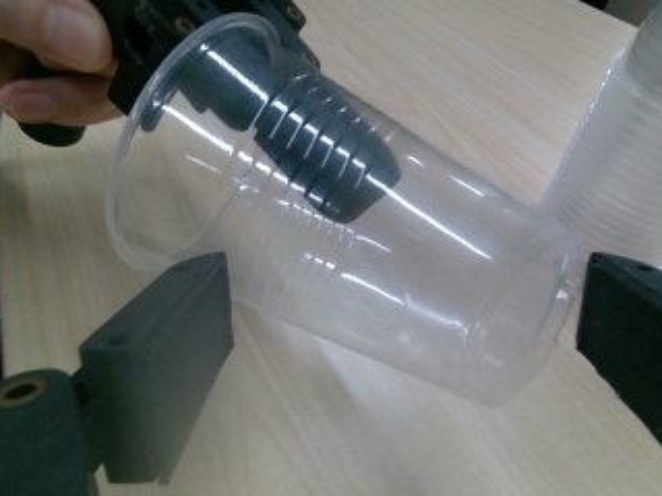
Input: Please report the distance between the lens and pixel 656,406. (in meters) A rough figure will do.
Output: 0.07 metres
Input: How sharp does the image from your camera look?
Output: Slightly soft and grainy
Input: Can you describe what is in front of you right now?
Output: A clear plastic cup is tilted over a light wood surface, with a dark gripper finger reaching inside it. A hand is at the upper left beside dark equipment, and more clear plastic cups are stacked at the right. Dark gripper jaws also show at the lower left and right edges.
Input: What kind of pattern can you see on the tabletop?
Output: Light wood grain
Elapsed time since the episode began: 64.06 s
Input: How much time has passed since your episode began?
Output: 64.06 seconds have passed since the episode began.
